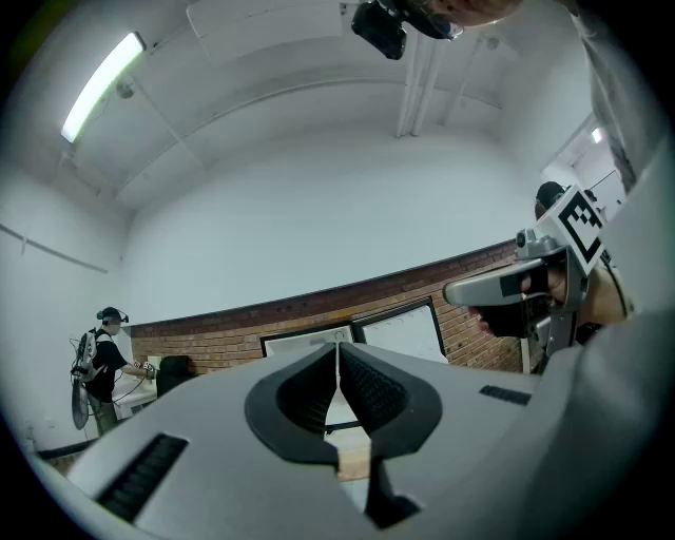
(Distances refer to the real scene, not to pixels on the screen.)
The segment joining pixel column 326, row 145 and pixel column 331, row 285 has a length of 1.304 metres.
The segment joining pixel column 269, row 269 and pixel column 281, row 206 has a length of 0.491 metres.
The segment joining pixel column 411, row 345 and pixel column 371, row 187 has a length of 1.081 metres.
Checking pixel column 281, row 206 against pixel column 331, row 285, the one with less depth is pixel column 331, row 285.
